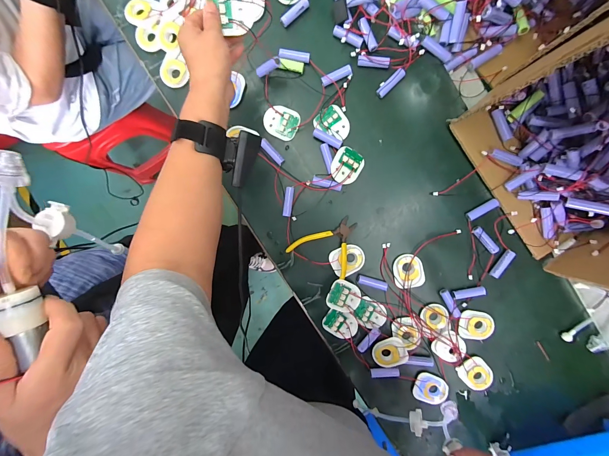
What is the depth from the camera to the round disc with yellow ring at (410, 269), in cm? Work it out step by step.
Edge pixels: (408, 253), (408, 289)
Real span parallel to the image plane ≈ 6.0 cm
Span in the image = 289 - 253 = 36 px
Focal length ≈ 280 px
Distance = focal length · real span / span in the image = 280 · 6.0 / 36 = 46.7 cm
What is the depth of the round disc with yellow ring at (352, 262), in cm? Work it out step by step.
Edge pixels: (331, 266), (364, 253)
Real span parallel to the image plane ≈ 6.1 cm
Span in the image = √((364 - 331)² + (266 - 253)²) = 35 px
Distance = focal length · real span / span in the image = 280 · 6.1 / 35 = 48.8 cm
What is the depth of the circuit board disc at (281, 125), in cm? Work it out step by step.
Edge pixels: (264, 114), (298, 130)
Real span parallel to the image plane ≈ 6.2 cm
Span in the image = √((298 - 264)² + (130 - 114)²) = 38 px
Distance = focal length · real span / span in the image = 280 · 6.2 / 38 = 45.7 cm
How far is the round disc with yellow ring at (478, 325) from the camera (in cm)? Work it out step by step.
Edge pixels: (458, 325), (495, 325)
Real span parallel to the image plane ≈ 6.4 cm
Span in the image = 495 - 458 = 37 px
Distance = focal length · real span / span in the image = 280 · 6.4 / 37 = 48.4 cm
